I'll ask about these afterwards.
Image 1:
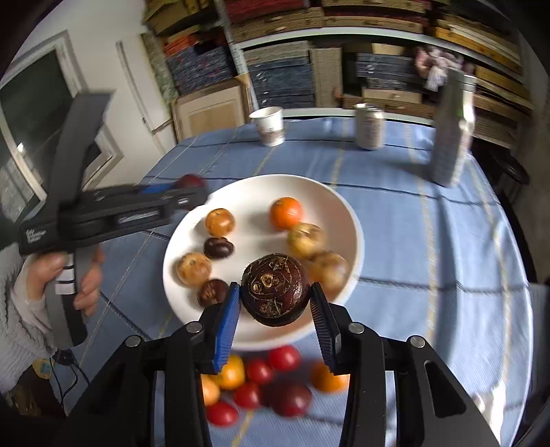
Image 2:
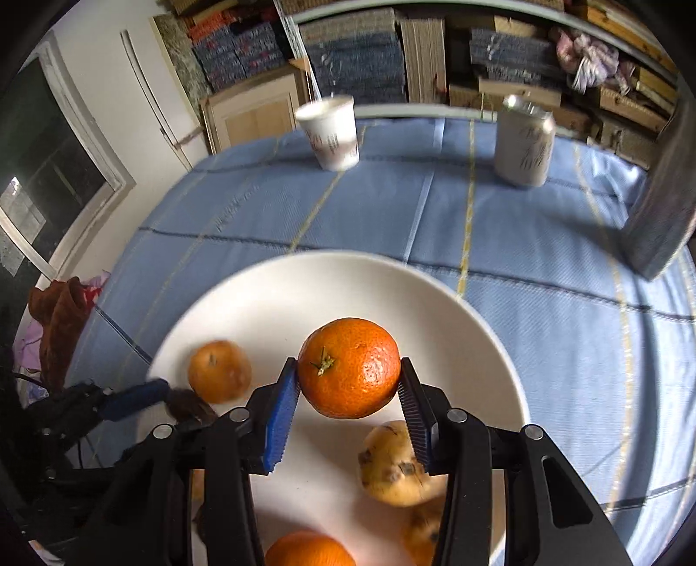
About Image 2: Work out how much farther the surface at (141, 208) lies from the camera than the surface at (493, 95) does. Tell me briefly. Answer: My estimate is 254 mm.
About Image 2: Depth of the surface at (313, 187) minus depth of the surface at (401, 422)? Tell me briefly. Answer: The gap is 187 mm.
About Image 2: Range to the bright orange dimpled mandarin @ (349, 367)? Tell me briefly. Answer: About 100 mm.
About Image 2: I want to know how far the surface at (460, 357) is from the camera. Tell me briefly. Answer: 139 mm or so.
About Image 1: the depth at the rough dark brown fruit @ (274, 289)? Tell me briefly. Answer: I'd estimate 113 mm.
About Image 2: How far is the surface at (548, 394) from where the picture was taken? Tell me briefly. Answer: Around 130 mm.
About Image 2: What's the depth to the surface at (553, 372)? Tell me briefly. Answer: Around 136 mm.
